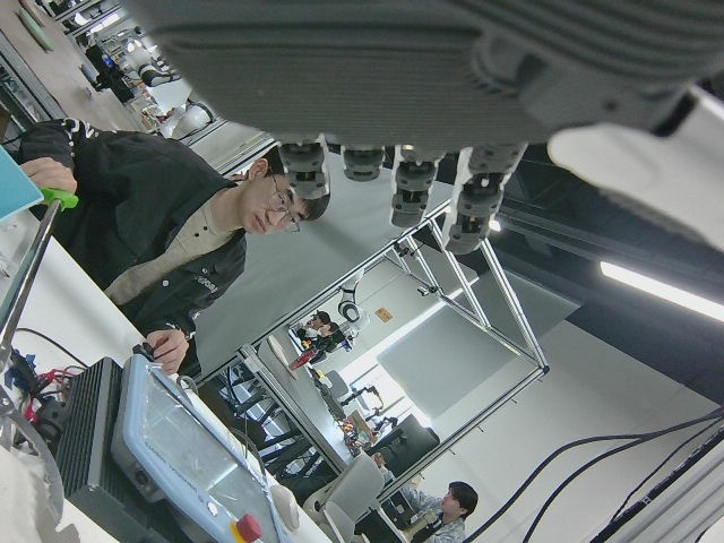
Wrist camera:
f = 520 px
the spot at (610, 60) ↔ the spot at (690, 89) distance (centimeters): 2
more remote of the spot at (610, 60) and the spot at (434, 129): spot at (434, 129)
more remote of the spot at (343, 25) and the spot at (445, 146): spot at (445, 146)
